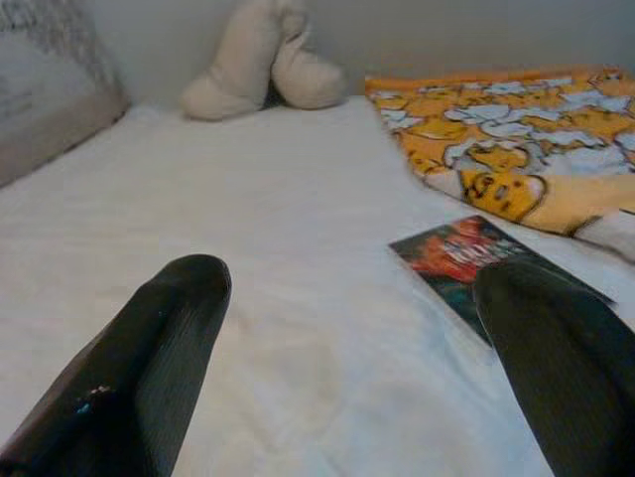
Relative to the camera, the spot at pixel 173,151 sits at a depth of ninety centimetres.
Along the camera's viewing axis, the spot at pixel 421,296 is forty-two centimetres out.
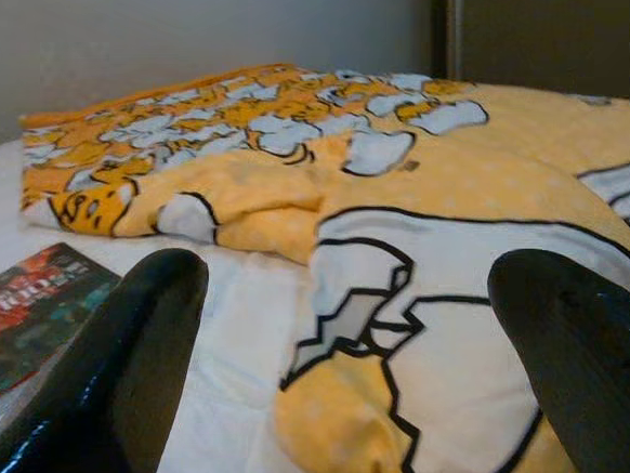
Relative to the camera, the bunched blanket near 425,286 sits at a depth of twenty-nine centimetres.
Along the camera's viewing axis, the spot at pixel 170,351 is eight centimetres out.
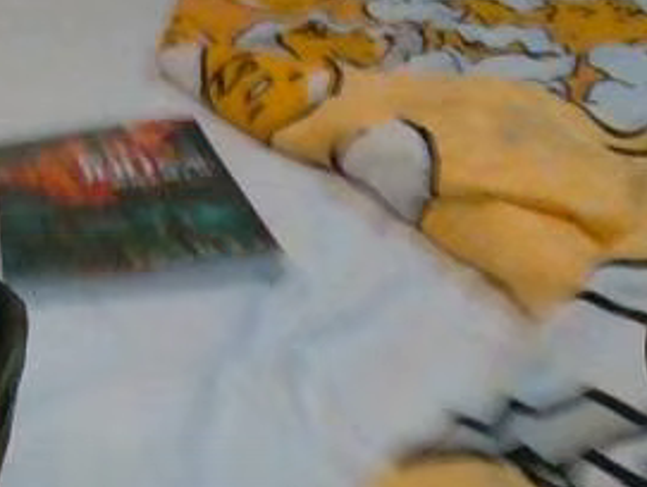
Relative to the camera, the blanket near 581,208 sits at a depth of fifty centimetres.
Along the camera's viewing axis, the book near 127,199 is fifty-four centimetres out.
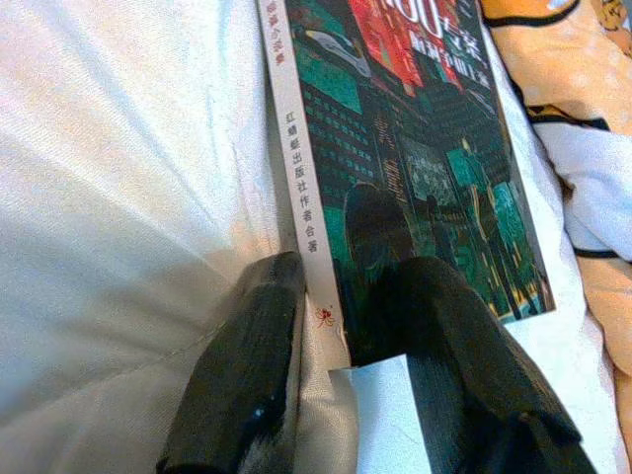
Relative to the camera, the spot at pixel 574,97 sits at a depth of twenty-four centimetres.
Along the camera's viewing axis, the spot at pixel 614,80 is twenty-five centimetres out.
